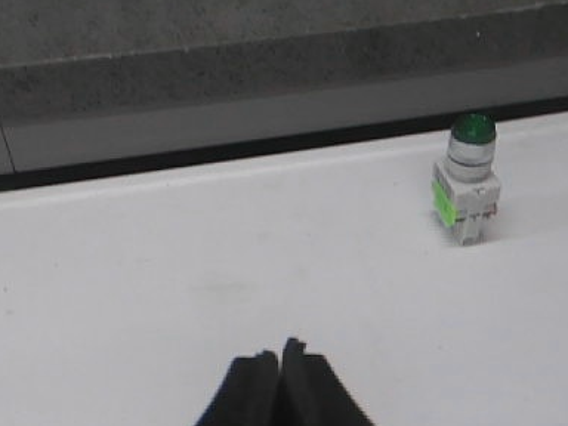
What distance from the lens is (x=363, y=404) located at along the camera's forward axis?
0.380m

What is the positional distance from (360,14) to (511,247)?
186 millimetres

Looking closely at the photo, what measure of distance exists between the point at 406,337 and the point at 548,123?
23.9 cm

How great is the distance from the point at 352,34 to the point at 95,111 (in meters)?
0.180

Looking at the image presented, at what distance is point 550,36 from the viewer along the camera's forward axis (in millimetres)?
521

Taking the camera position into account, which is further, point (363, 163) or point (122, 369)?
point (363, 163)

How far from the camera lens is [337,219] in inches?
19.28

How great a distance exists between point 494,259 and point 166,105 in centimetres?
24.0

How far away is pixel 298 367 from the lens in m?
0.114

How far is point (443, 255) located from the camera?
46.1cm

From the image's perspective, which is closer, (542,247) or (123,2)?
(542,247)

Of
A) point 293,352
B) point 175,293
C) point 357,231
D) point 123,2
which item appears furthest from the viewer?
point 123,2

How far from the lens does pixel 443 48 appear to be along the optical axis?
1.664 ft

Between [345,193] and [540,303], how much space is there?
152mm

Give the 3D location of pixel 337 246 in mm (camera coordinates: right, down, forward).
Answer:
(35, 22, 471)

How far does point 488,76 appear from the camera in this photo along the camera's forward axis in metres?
0.545

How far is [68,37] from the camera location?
48.2 cm

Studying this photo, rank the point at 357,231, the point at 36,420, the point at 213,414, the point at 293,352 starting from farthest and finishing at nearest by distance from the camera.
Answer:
the point at 357,231 → the point at 36,420 → the point at 293,352 → the point at 213,414

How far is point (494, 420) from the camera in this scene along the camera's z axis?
0.371 m

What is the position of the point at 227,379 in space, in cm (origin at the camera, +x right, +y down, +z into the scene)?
(-0.9, 2.6, 11.3)

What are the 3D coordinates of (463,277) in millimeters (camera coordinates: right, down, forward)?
(110, 40, 446)

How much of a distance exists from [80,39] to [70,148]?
3.08 inches

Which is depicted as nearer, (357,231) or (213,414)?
(213,414)
